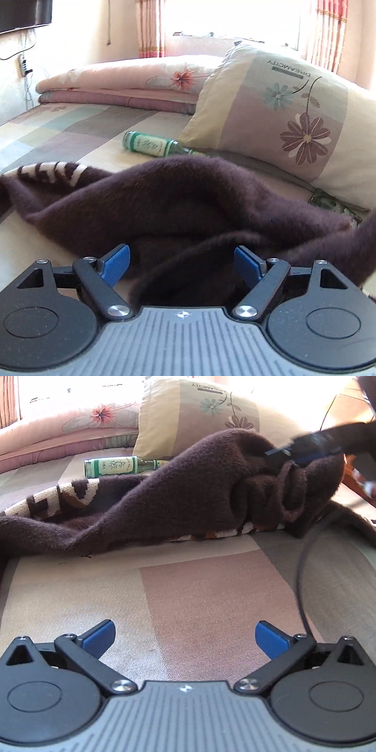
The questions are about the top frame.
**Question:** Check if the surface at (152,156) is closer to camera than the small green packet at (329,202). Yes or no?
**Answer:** No

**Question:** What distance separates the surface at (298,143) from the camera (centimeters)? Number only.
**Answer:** 38.9

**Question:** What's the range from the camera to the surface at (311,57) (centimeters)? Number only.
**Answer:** 153.2

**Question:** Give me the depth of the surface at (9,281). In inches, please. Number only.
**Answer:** 8.5

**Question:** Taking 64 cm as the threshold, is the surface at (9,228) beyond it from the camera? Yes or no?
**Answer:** No

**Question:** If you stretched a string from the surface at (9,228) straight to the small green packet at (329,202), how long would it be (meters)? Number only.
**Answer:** 0.637

